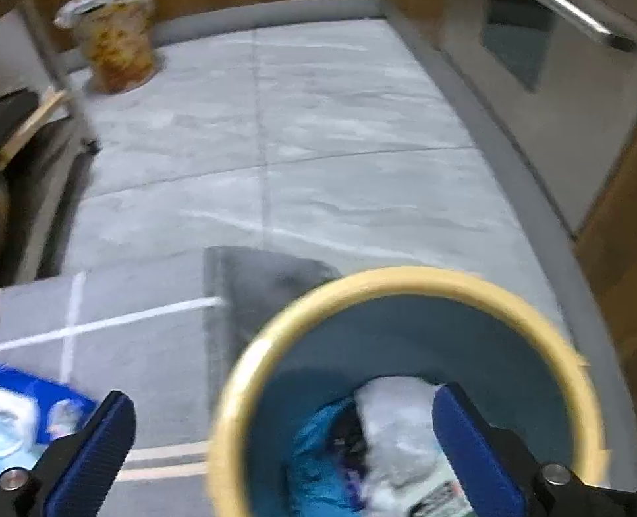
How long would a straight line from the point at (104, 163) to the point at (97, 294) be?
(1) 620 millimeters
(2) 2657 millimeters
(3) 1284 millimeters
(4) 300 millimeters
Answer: 1
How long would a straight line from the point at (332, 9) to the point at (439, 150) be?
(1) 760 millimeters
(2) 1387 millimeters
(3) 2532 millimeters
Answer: 1
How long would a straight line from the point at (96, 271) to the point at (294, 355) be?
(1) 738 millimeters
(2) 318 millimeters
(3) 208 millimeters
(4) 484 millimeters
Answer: 3
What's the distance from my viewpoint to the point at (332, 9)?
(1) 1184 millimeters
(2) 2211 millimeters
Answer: 1
